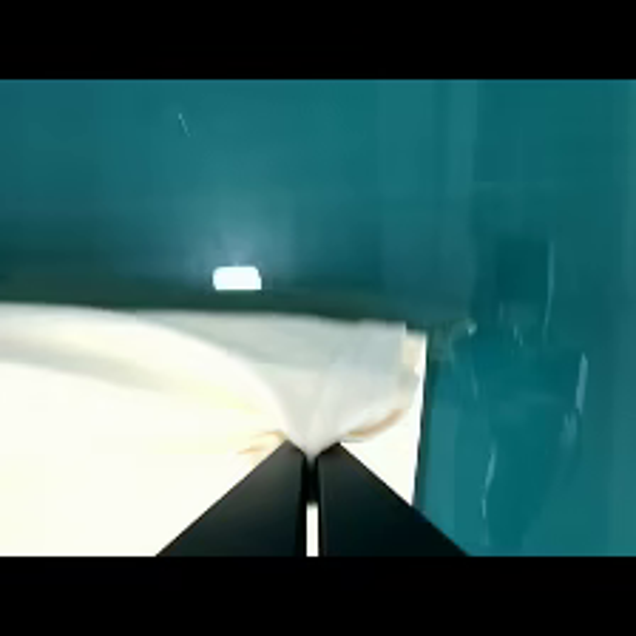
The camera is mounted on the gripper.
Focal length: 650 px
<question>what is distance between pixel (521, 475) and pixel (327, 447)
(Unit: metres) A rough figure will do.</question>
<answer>A straight line from pixel (521, 475) to pixel (327, 447) would be 0.16 m long.</answer>
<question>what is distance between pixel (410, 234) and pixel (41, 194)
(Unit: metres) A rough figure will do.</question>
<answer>A straight line from pixel (410, 234) to pixel (41, 194) would be 0.18 m long.</answer>
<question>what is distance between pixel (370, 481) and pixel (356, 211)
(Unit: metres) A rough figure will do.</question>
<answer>A straight line from pixel (370, 481) to pixel (356, 211) would be 0.18 m long.</answer>
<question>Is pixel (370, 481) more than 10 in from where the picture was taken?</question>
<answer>No</answer>
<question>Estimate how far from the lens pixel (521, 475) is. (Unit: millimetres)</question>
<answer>The camera sees pixel (521, 475) at a depth of 278 mm.</answer>
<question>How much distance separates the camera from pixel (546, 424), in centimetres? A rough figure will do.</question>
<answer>Looking through the camera, pixel (546, 424) is about 27 cm away.</answer>
